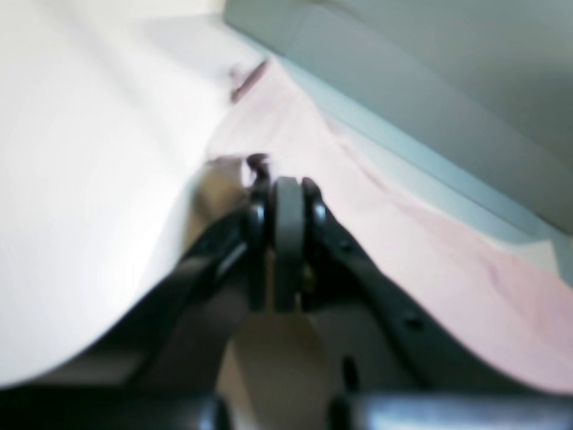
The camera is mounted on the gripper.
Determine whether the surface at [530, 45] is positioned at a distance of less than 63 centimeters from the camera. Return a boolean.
True
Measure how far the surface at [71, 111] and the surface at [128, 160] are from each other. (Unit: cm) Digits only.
7.6
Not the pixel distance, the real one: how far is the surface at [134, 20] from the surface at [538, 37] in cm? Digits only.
51.1
